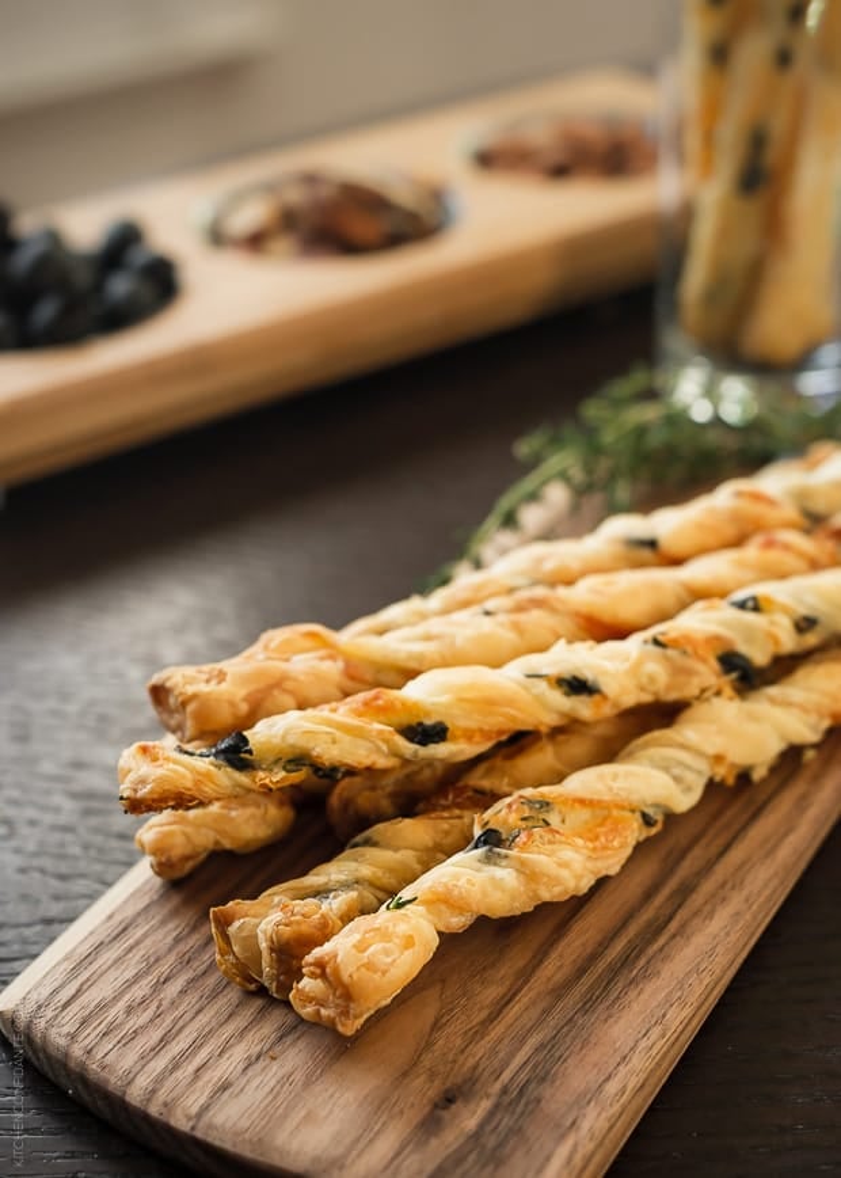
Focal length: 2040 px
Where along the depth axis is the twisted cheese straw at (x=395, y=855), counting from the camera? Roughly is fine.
I'd say 40 cm.

